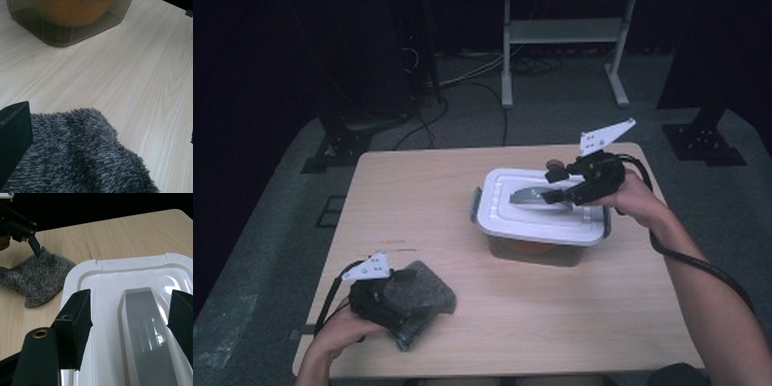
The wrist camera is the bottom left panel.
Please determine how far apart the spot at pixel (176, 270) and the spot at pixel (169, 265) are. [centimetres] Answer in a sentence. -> The distance separating the spot at pixel (176, 270) and the spot at pixel (169, 265) is roughly 1.1cm.
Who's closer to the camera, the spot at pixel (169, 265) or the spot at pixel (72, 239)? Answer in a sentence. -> Between the spot at pixel (169, 265) and the spot at pixel (72, 239), the one closer to the camera is the spot at pixel (169, 265).
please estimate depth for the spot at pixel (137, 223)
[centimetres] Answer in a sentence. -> The z-distance from the camera to the spot at pixel (137, 223) is 53.2cm.
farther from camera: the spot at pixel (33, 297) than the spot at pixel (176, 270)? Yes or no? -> yes
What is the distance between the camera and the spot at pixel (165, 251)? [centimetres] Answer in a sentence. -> The depth at the spot at pixel (165, 251) is 43.4cm.
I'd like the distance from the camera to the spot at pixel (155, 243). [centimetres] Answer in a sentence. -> Measured from the camera, the spot at pixel (155, 243) is 45.9cm away.
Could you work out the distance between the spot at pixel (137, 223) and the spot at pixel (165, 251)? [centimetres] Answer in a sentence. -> The 3D distance between the spot at pixel (137, 223) and the spot at pixel (165, 251) comes to 15.2cm.
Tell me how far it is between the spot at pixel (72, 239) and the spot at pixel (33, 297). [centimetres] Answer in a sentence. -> The estimated distance from the spot at pixel (33, 297) to the spot at pixel (72, 239) is 23.2cm.
